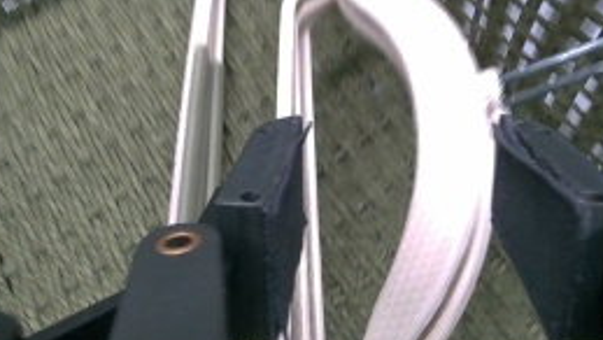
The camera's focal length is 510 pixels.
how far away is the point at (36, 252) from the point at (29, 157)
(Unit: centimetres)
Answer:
4.8
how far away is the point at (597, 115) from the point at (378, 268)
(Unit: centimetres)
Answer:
10.0
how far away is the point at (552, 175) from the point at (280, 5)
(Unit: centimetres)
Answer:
21.2
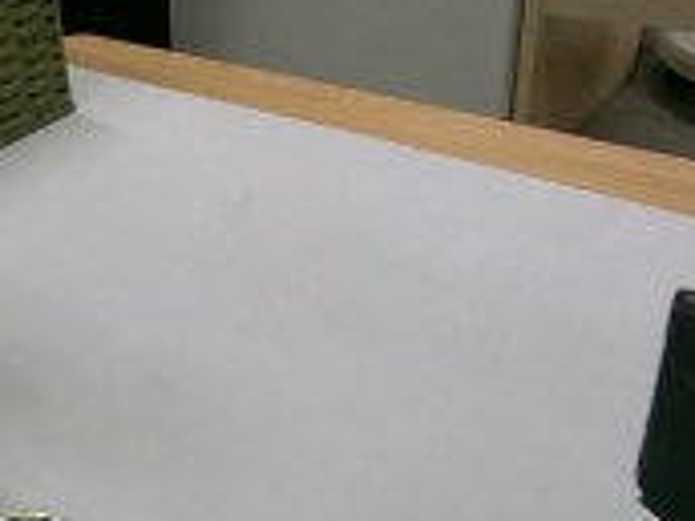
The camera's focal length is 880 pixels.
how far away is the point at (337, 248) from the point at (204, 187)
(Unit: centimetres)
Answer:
9.6
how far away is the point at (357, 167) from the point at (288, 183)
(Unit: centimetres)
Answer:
4.0
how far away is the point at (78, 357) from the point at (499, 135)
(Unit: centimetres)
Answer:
31.6
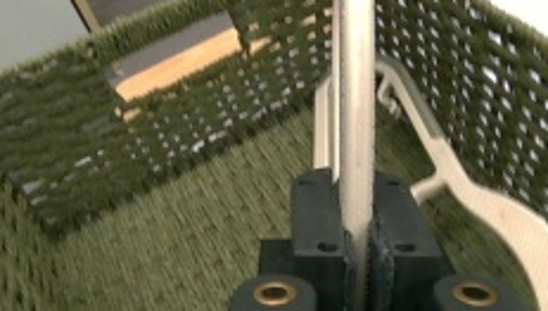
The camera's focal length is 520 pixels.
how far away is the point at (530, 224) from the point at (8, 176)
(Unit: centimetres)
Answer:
27.9
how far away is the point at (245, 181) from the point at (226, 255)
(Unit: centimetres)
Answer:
5.5
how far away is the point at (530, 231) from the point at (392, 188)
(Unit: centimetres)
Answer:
13.5
